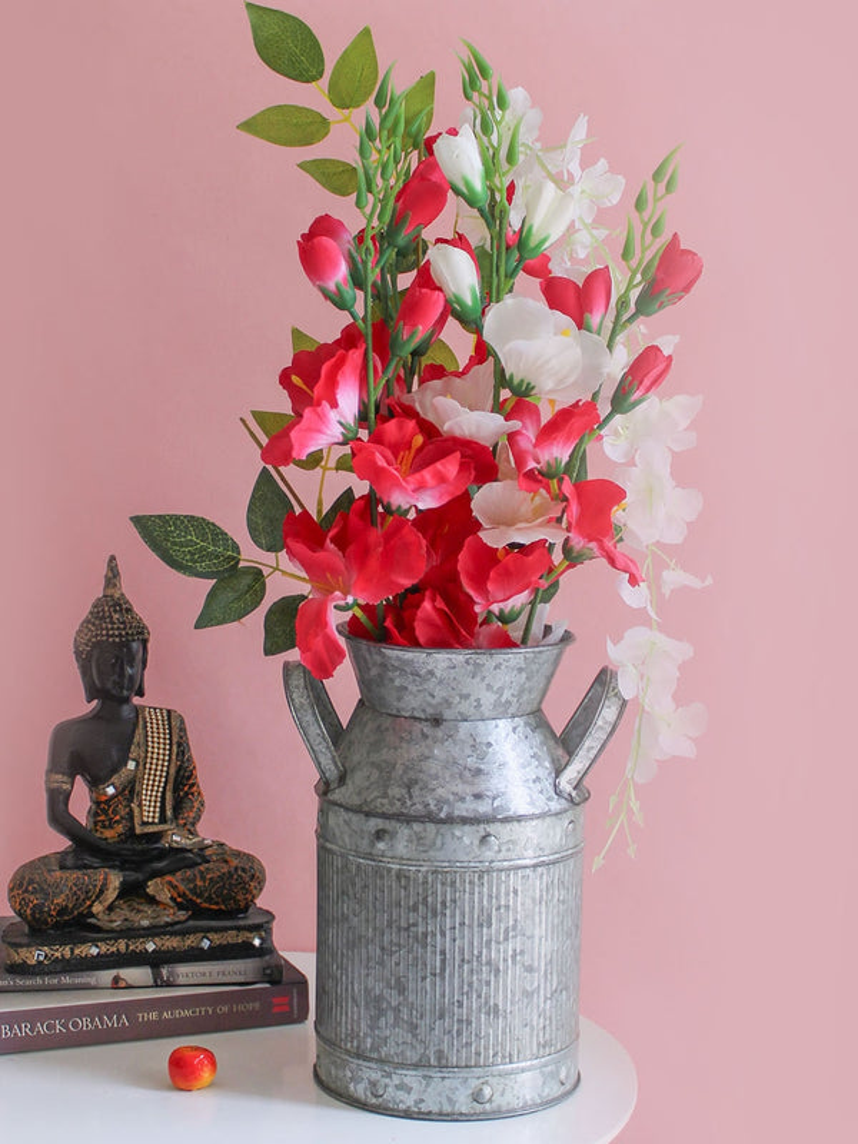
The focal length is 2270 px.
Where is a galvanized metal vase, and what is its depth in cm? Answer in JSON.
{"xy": [448, 877], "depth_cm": 116.4}
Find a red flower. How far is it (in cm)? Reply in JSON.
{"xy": [348, 572], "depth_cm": 112.8}
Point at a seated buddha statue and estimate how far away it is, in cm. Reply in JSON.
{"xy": [126, 800], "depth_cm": 133.3}
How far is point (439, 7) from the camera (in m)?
1.47
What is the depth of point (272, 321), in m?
1.47
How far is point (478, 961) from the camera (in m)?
1.17
